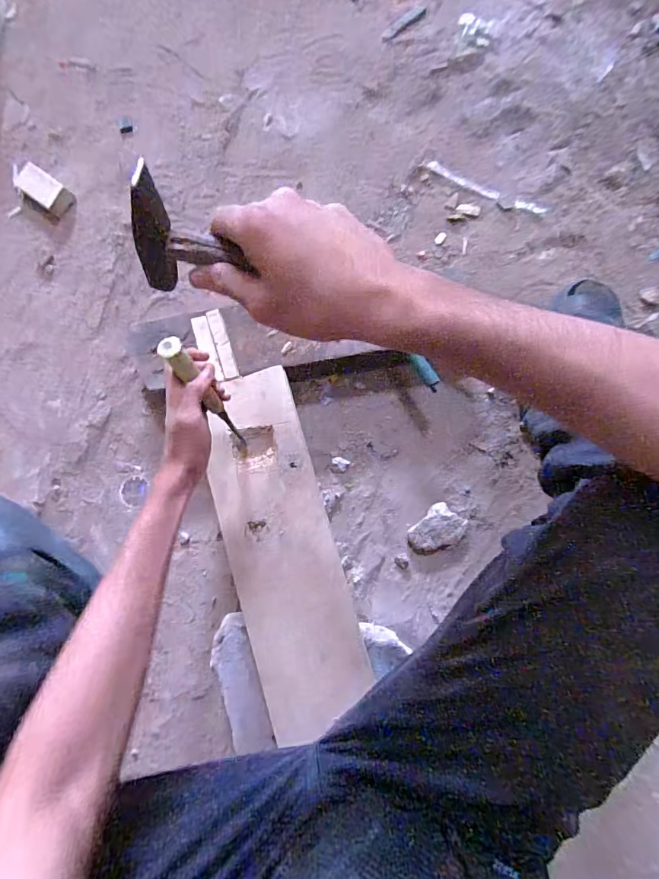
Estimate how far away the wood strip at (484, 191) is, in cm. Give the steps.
Edge pixels: (422, 164), (544, 216)
Real span ≈ 23.5 cm
Apparent span = √((544 - 422)² + (216 - 164)²) = 133 px
Focal length ≈ 440 px
Distance = focal length · real span / apparent span = 440 · 23.5 / 133 = 77.7 cm
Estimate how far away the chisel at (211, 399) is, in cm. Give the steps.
Edge pixels: (165, 337), (245, 451)
Real span ≈ 16.3 cm
Apparent span = √((245 - 165)² + (451 - 337)²) = 139 px
Distance = focal length · real span / apparent span = 440 · 16.3 / 139 = 51.6 cm
